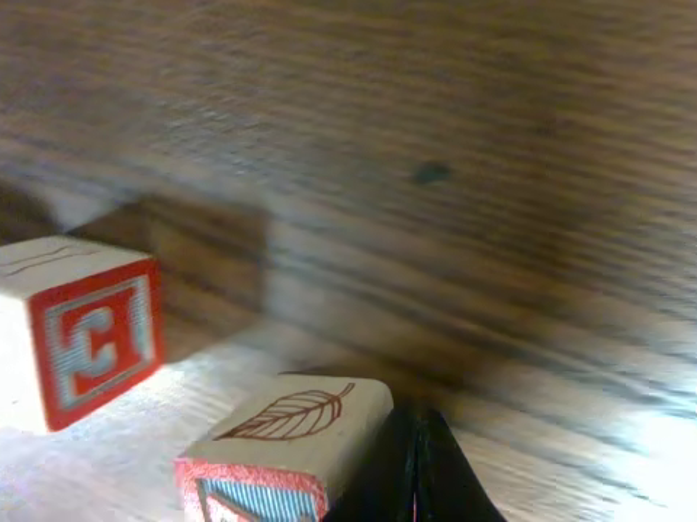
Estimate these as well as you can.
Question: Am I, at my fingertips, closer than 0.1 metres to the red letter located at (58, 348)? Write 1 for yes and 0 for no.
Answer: 1

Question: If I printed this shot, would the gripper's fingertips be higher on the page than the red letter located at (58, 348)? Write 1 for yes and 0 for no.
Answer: 0

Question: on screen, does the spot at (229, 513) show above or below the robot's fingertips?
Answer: below

